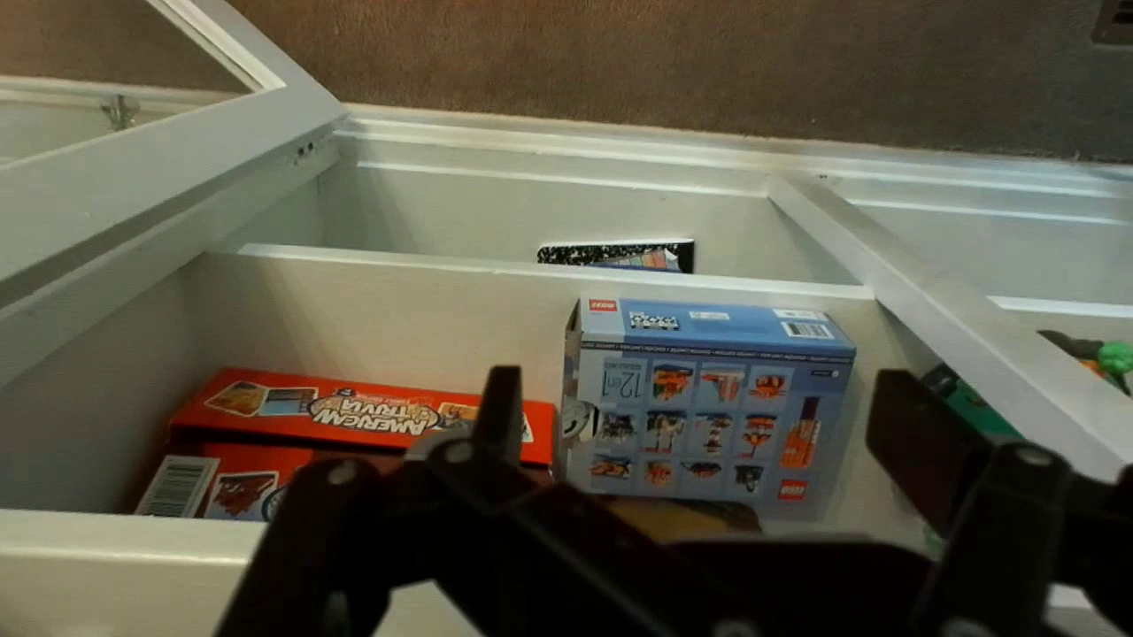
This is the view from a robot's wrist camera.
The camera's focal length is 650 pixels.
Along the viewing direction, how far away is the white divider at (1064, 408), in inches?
11.8in.
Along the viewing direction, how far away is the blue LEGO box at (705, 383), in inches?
17.5in.
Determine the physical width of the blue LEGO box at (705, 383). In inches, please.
About 7.6in.
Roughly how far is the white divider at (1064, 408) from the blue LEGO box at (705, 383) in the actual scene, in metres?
I get 0.198m.
